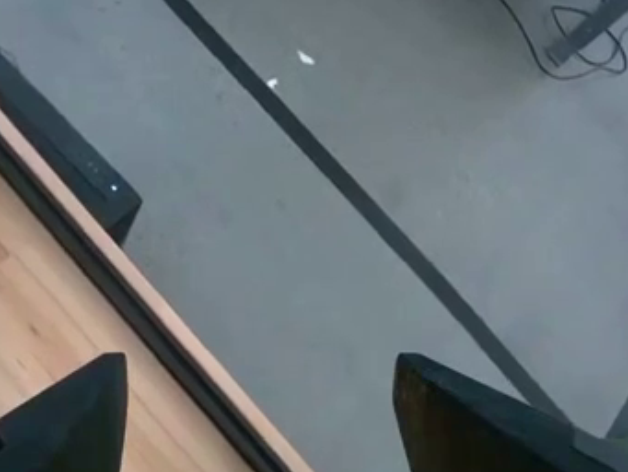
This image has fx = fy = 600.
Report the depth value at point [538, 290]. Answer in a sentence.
The range from the camera to point [538, 290] is 2.01 m.

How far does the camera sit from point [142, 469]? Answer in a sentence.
The camera is separated from point [142, 469] by 0.46 m.

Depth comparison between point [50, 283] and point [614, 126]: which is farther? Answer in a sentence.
Of point [50, 283] and point [614, 126], the one farther from the camera is point [614, 126].

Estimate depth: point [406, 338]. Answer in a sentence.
From where the picture was taken, point [406, 338] is about 1.71 m away.

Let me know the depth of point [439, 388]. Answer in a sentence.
Looking through the camera, point [439, 388] is about 0.09 m away.

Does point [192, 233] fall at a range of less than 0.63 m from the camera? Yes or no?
No

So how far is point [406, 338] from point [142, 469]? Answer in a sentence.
Point [406, 338] and point [142, 469] are 1.31 m apart.

